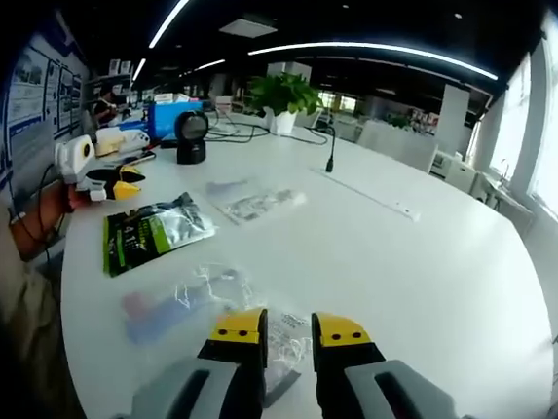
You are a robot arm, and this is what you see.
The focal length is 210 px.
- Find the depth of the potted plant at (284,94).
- Around 820mm
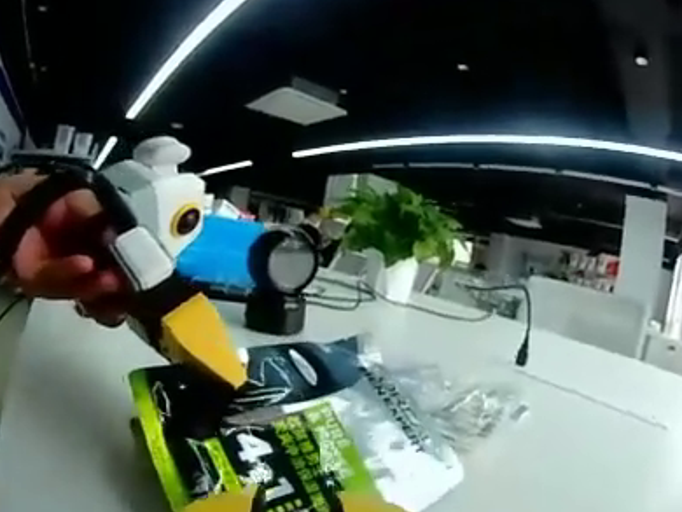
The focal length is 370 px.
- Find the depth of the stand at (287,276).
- Around 474mm
